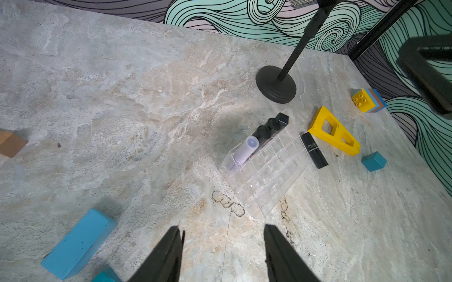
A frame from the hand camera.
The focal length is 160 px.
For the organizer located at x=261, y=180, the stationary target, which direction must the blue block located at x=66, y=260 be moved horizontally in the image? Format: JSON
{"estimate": "right"}
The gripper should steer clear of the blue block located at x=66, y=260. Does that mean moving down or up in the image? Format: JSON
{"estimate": "up"}
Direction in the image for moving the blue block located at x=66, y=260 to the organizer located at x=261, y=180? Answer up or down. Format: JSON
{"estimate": "up"}
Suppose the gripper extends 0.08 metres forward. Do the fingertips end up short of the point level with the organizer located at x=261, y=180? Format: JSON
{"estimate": true}
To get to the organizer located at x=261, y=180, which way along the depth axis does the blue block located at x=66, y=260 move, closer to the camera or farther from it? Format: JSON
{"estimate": "farther"}
